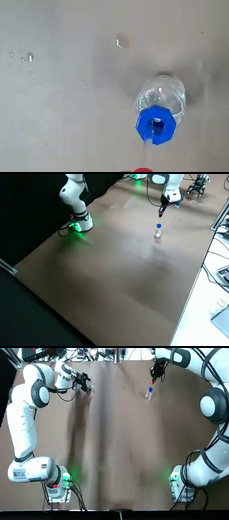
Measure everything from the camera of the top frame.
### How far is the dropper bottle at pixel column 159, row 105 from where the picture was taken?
approximately 245 millimetres

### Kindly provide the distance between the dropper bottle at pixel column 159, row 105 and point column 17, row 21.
approximately 228 millimetres

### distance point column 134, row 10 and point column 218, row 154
approximately 215 millimetres

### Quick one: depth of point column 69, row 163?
approximately 399 millimetres

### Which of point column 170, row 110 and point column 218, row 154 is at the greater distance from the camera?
point column 218, row 154

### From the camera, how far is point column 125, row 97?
approximately 353 millimetres

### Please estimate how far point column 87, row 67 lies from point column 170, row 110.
approximately 149 millimetres

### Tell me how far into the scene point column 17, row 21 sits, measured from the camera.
approximately 367 millimetres

